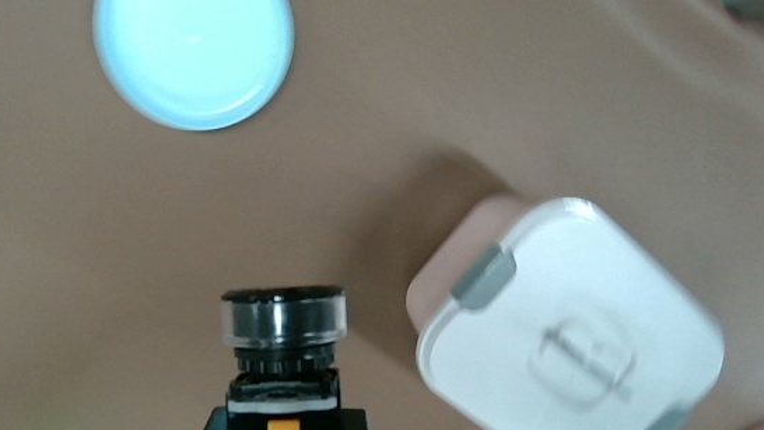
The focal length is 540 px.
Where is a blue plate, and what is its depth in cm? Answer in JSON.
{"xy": [192, 9], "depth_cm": 53.6}
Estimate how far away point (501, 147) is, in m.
0.64
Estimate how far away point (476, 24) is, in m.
0.58
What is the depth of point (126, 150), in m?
0.58
